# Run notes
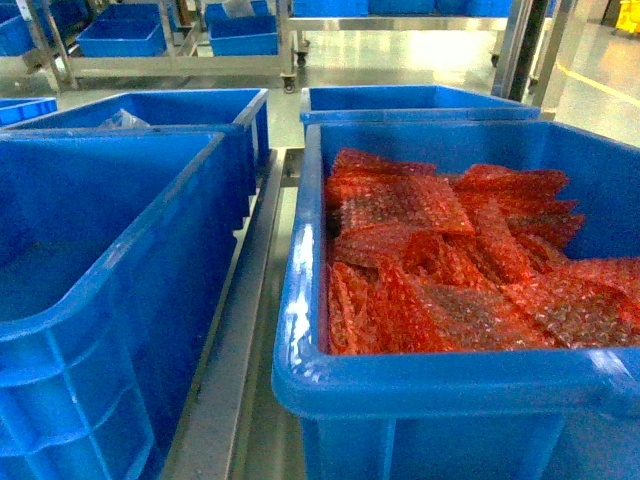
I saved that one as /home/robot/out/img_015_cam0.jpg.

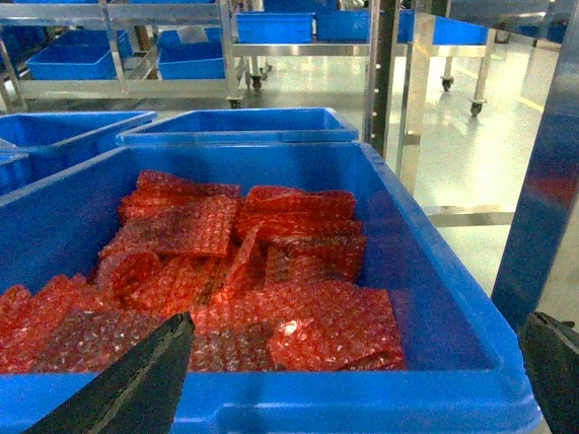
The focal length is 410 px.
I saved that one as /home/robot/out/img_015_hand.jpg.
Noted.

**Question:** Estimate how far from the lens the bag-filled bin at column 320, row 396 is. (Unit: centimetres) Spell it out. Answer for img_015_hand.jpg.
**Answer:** Fourteen centimetres

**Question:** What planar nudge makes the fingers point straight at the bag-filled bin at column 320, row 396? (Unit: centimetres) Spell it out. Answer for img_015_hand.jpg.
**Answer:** Left one centimetre; down five centimetres

